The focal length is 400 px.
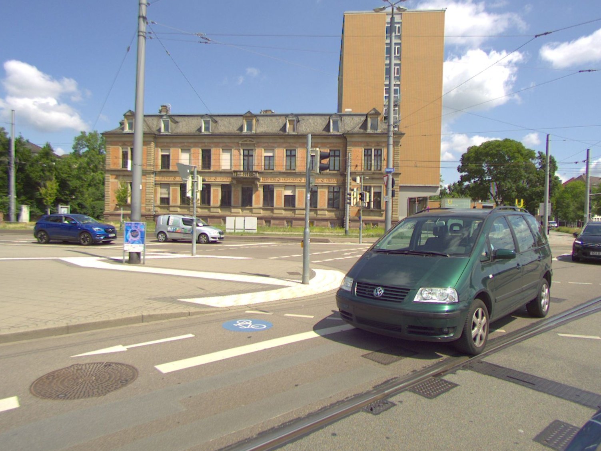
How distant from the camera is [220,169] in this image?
47.6 meters

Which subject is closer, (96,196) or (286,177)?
(286,177)

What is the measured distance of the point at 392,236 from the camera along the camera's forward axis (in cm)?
623

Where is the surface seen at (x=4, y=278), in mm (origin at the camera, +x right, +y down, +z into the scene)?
(-6248, 1083, 8109)

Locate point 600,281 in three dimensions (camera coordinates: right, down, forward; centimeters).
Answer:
(789, 141, 1084)

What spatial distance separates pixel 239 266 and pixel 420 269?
325 inches

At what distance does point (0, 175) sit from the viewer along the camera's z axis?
4557 cm

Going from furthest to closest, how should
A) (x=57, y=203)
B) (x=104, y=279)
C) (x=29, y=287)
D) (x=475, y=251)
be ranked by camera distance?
(x=57, y=203) → (x=104, y=279) → (x=29, y=287) → (x=475, y=251)

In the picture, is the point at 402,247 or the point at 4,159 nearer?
the point at 402,247

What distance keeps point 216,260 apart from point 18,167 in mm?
45514

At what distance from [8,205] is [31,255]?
40360 millimetres

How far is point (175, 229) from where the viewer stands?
889 inches

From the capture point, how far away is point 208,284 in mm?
8691

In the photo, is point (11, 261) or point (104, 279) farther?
point (11, 261)

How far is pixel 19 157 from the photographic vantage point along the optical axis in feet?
148

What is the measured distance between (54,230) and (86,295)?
16438 mm

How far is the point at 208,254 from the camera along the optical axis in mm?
16868

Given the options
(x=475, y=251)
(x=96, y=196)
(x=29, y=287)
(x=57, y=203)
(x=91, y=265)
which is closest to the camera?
(x=475, y=251)

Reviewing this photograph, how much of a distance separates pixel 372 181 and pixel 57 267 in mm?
38629

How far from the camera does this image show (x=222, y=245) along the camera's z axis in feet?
68.9

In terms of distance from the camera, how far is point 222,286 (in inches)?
339

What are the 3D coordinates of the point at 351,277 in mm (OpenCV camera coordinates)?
(683, 676, 5412)

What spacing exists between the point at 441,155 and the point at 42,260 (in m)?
70.2
